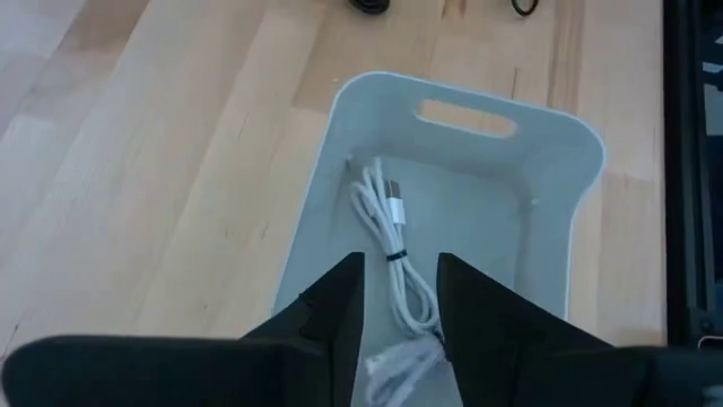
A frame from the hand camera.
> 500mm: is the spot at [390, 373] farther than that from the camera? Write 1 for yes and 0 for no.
0
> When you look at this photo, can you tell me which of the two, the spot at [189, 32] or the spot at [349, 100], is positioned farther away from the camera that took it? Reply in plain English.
The spot at [189, 32] is more distant.
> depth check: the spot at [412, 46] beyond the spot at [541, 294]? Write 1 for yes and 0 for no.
1
